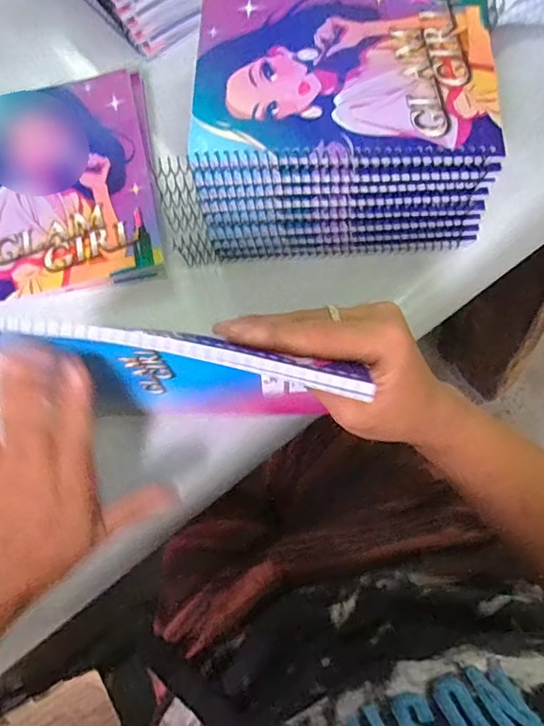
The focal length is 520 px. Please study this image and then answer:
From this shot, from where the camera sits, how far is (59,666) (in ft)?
3.352

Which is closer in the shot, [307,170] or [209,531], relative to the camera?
[307,170]

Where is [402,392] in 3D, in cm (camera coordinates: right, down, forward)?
(6.6, 1.5, 26.4)

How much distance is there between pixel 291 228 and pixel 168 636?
1.183ft

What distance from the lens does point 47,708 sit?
0.490 m

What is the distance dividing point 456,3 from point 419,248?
0.167 m

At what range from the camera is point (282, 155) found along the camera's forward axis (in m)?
0.321

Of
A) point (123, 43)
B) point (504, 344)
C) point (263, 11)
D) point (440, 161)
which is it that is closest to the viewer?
point (440, 161)

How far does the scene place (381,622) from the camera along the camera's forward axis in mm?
383

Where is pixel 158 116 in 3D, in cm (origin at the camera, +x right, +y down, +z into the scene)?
(-10.0, -21.8, 44.6)

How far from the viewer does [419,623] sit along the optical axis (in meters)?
0.381

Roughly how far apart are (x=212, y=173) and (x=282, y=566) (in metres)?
0.316

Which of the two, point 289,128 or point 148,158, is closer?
point 289,128

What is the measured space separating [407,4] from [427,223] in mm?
152

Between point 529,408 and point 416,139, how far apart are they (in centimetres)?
100.2

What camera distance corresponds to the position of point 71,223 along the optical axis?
0.398m

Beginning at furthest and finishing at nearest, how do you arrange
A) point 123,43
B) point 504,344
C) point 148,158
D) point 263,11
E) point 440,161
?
1. point 504,344
2. point 123,43
3. point 148,158
4. point 263,11
5. point 440,161

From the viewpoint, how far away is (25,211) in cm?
40.2

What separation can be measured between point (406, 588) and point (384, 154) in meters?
0.315

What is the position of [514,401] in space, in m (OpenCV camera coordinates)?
(0.547, 0.085, 1.179)

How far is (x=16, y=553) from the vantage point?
0.942 ft

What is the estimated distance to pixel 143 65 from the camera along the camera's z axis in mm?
466

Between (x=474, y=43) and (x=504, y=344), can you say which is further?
(x=504, y=344)
